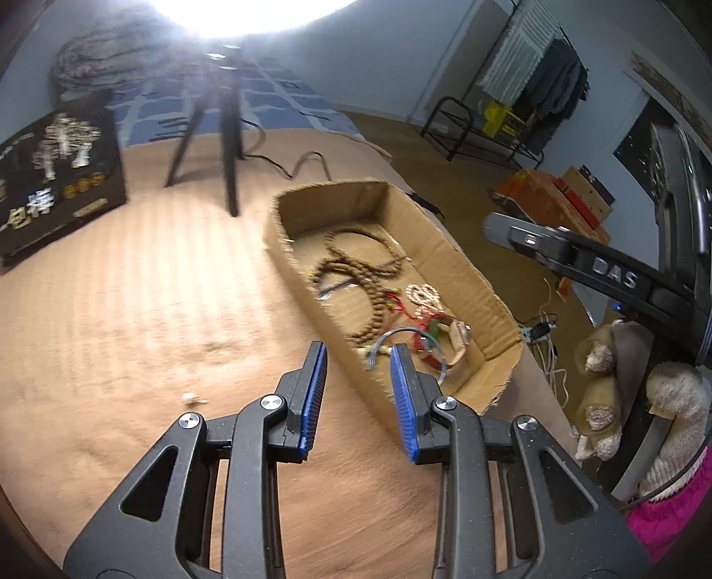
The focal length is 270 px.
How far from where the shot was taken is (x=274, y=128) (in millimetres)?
482

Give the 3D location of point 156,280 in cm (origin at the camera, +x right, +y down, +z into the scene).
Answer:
(-19.6, 0.0, 21.7)

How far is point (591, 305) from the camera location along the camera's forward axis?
127.5 cm

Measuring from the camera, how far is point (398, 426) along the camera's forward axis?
188 mm

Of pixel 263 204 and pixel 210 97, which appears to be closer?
pixel 210 97

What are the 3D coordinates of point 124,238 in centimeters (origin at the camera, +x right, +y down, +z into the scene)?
(-26.3, -4.8, 22.6)

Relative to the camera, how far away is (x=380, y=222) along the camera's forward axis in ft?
1.191

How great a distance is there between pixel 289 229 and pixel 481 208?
1334mm

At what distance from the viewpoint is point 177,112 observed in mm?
443

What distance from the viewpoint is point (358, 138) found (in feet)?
1.836

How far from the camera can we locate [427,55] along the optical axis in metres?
1.406

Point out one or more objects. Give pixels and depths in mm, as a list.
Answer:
- tan-covered bed (133, 290): 201 mm

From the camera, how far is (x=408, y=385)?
89mm

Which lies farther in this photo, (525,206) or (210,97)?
(525,206)

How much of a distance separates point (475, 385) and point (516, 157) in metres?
3.317

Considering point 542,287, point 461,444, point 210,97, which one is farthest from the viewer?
point 542,287

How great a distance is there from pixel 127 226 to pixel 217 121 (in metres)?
0.341

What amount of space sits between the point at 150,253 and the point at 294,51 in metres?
1.549
